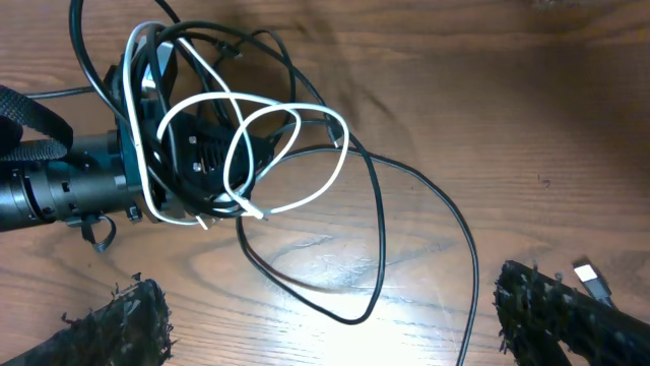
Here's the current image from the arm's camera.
The small silver plug @ (587, 272) is located 29.9 cm from the end effector's fingertips.
